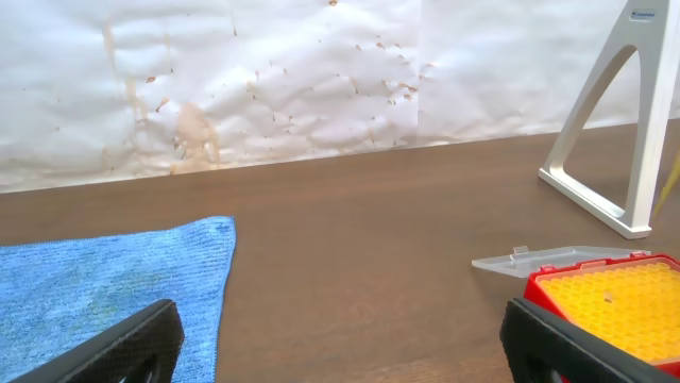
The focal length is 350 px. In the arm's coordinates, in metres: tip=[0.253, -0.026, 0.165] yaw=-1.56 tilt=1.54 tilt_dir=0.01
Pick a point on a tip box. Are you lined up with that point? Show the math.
Tip box: pixel (610, 303)
Going straight down, the gripper lands: below the image
Offset right in the image ≈ 0.185 m
Offset up in the image ≈ 0.118 m
Image right, in the arm's axes = (cos(yaw), sin(yaw)) = (cos(-1.56), sin(-1.56)) = (0.011, -1.000)
Image up, in the arm's axes = (-sin(yaw), cos(yaw)) = (1.000, 0.011)
Move = offset right × image right + offset up × image up = 0.185 × (0.011, -1.000) + 0.118 × (1.000, 0.011) = (0.120, -0.184) m
New position = tip + move = (0.253, -0.026) + (0.120, -0.184) = (0.373, -0.210) m
Length of the move = √(0.120² + (-0.184)²) = 0.220 m
Lined up (within 0.02 m)? 0.220 ≥ 0.02, so no
